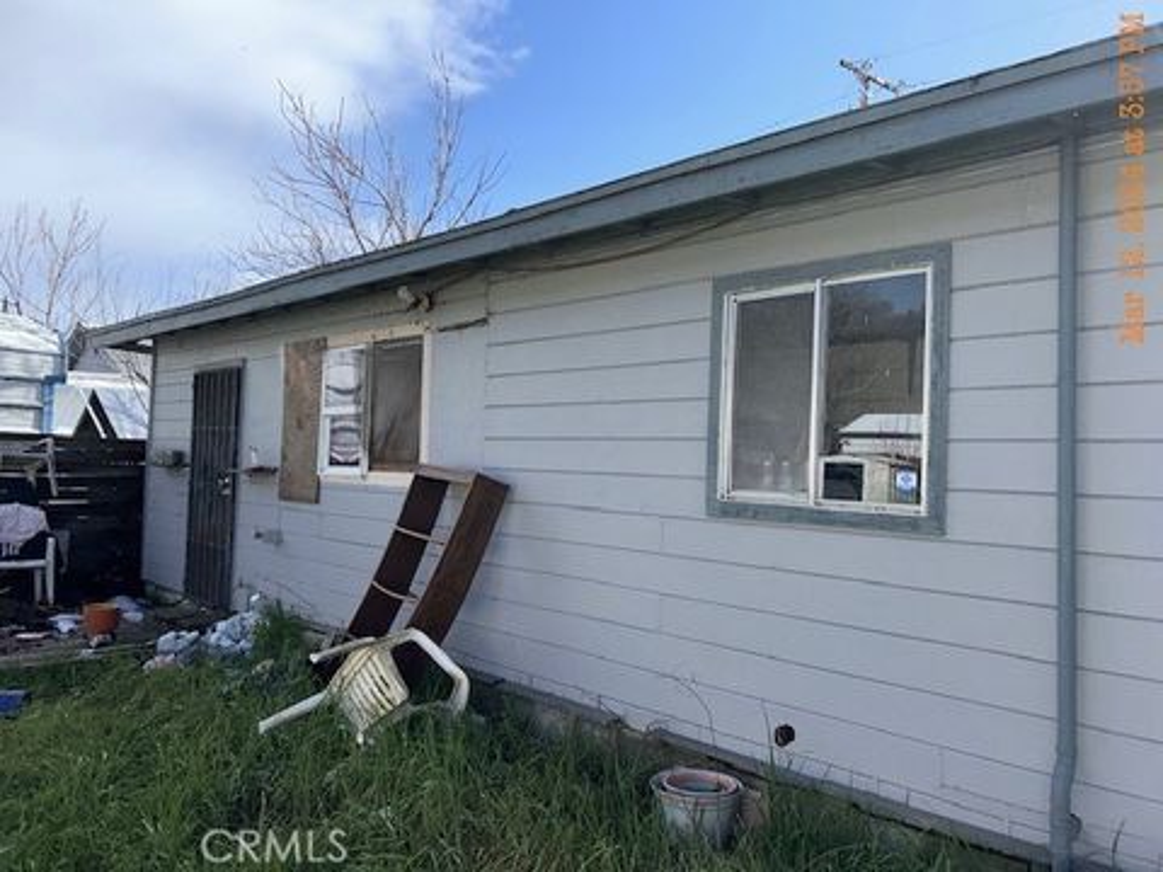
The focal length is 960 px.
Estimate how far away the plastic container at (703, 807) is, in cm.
329.7
